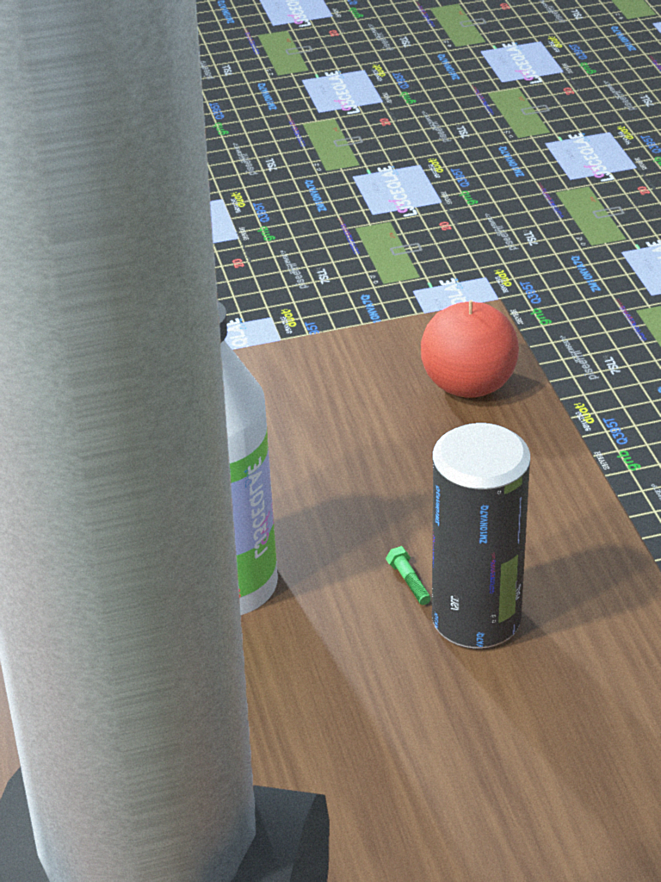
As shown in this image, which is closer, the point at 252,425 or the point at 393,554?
the point at 252,425

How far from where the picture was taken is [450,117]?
2913 millimetres

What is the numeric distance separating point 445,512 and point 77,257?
542 millimetres

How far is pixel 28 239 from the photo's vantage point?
452 mm

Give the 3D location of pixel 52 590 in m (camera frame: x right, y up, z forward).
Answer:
(-0.083, -0.045, 0.528)

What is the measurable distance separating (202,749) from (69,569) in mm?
96

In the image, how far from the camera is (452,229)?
2.665m

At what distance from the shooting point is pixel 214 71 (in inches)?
120.24

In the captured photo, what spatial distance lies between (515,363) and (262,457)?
0.839ft

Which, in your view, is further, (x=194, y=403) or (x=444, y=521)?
(x=444, y=521)

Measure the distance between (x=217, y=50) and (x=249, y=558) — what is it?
221.1cm

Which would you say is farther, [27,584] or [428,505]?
[428,505]

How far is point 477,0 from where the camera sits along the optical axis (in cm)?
322.4

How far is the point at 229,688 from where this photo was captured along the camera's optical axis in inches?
23.00

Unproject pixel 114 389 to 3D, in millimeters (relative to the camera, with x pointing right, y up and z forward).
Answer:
(-59, 14, 484)

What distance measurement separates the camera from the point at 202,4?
10.647 ft

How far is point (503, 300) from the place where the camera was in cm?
252.6

